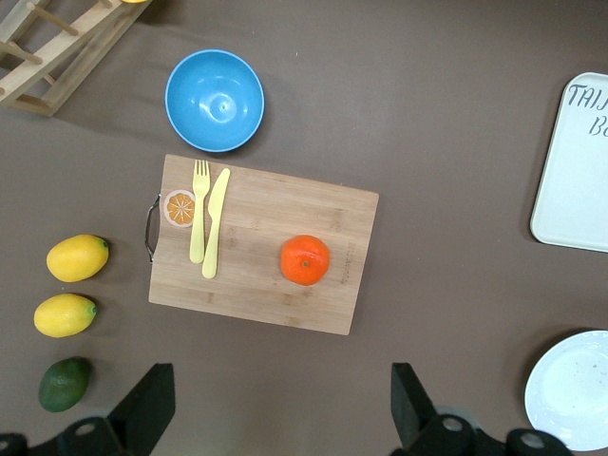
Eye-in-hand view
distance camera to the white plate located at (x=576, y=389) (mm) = 642
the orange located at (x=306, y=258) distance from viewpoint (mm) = 527
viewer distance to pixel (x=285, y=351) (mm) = 622
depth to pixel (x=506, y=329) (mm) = 627
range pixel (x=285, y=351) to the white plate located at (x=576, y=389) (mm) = 516
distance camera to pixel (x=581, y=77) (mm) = 557
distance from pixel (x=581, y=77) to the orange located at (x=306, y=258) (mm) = 503
